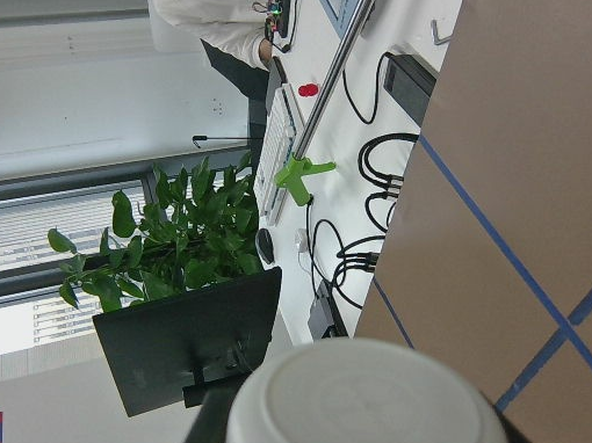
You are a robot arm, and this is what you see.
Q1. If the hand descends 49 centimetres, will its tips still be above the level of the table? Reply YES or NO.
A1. NO

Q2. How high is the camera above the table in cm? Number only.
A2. 30

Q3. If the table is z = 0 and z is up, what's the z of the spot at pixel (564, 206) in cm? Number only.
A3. 0

